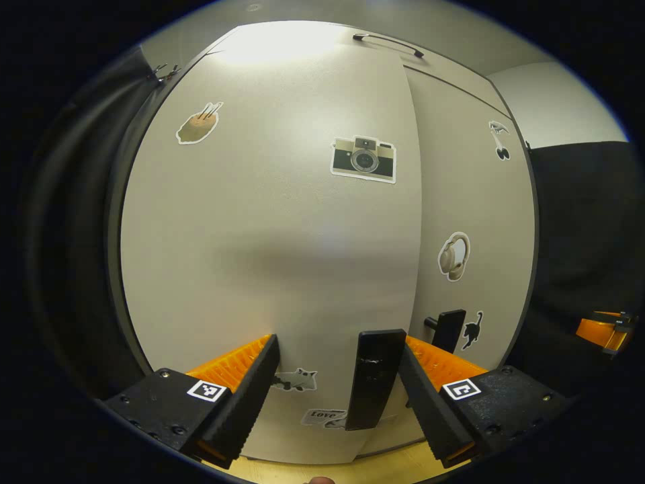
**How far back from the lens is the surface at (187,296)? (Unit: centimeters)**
13.5 cm from the camera.

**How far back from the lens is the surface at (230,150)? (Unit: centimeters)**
13.7 cm from the camera.

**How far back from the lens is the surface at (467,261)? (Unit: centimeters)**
16.4 cm from the camera.

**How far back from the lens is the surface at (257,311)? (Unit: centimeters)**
13.8 cm from the camera.

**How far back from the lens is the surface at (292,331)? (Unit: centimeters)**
14.0 cm from the camera.

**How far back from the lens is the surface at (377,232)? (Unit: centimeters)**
14.3 cm from the camera.

